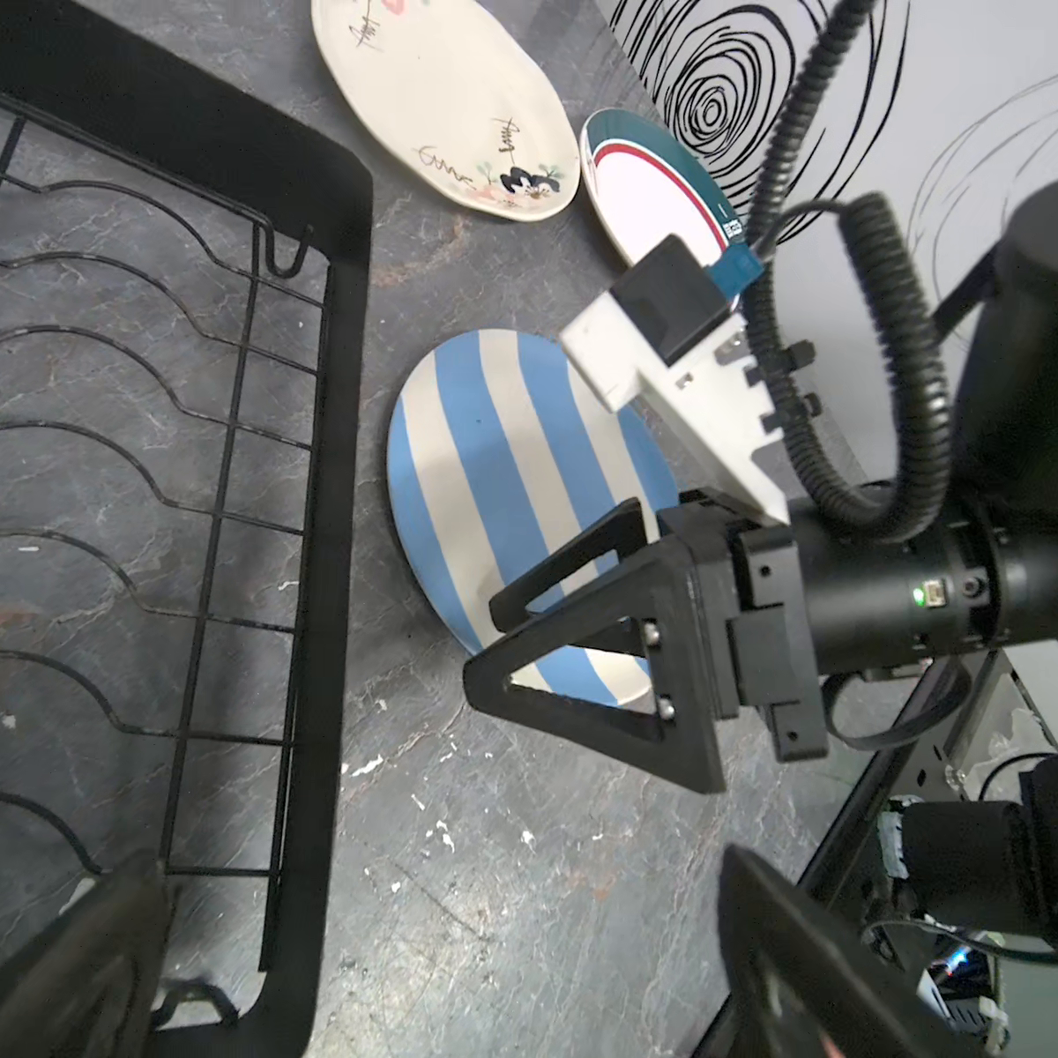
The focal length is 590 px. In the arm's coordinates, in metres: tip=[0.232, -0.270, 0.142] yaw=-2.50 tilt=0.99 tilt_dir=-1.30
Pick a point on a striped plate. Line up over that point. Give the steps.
Striped plate: at (484, 475)
Where the gripper would land: (245, 853)
Error right in the picture ≈ 0.100 m
Error up in the picture ≈ 0.165 m
Picture right, in the arm's axes = (cos(yaw), sin(yaw)) = (cos(-2.50), sin(-2.50)) = (-0.801, -0.598)
Picture up, in the arm's axes = (-sin(yaw), cos(yaw)) = (0.598, -0.801)
Move = error right · picture right + error up · picture up = 0.100 · (-0.801, -0.598) + 0.165 · (0.598, -0.801) = (0.019, -0.192) m
Goal = tip + move = (0.232, -0.270) + (0.019, -0.192) = (0.251, -0.462) m
Distance to move = √(0.019² + (-0.192)²) = 0.193 m
Lined up before moving (within 0.02 m)? 0.193 ≥ 0.02, so no
